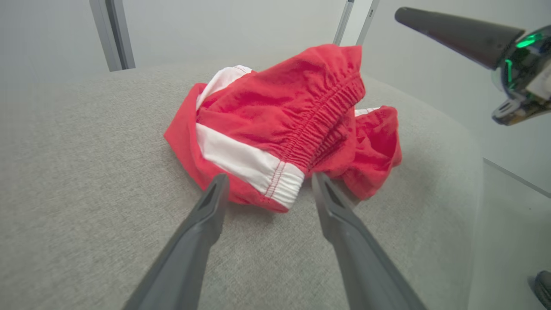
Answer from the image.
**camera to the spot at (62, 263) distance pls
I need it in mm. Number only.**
104

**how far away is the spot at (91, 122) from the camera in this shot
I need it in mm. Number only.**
189

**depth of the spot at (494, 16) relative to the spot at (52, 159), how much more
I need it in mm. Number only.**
461

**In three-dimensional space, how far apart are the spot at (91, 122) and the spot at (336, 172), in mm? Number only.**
222

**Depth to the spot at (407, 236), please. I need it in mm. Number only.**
183

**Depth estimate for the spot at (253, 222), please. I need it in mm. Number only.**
149

